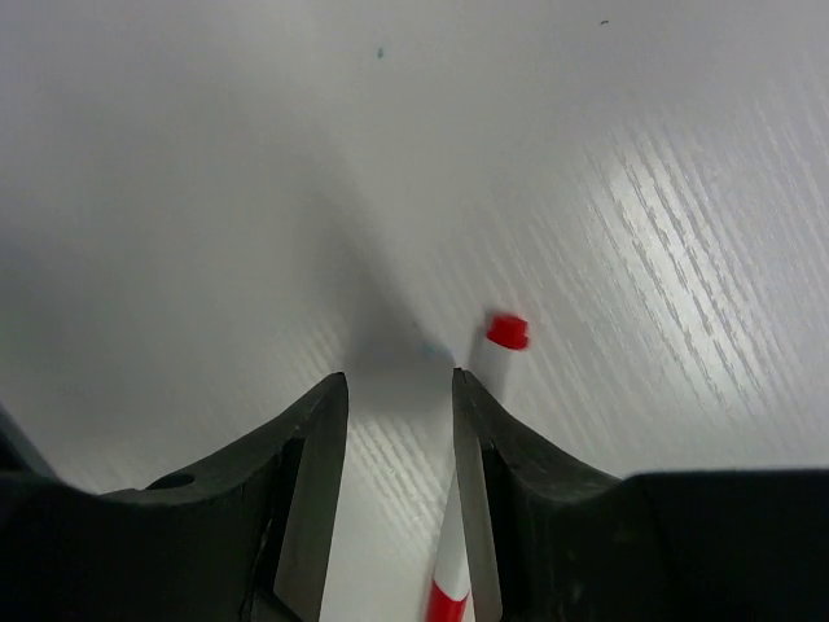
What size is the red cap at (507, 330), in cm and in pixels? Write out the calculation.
True size ~ 1.2 cm
Opposite edges: (490, 325), (528, 337)
Size in pixels = sqrt((528 - 490)**2 + (337 - 325)**2) = 40 px
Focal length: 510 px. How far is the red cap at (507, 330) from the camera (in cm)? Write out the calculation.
Depth = focal length * true size / size in pixels = 510 * 1.2 / 40 = 15.3 cm
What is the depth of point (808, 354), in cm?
14.7
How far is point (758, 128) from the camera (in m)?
0.132
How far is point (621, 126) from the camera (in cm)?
13.4
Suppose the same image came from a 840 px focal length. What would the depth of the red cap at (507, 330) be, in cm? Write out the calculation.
Depth = focal length * true size / size in pixels = 840 * 1.2 / 40 = 25.2 cm
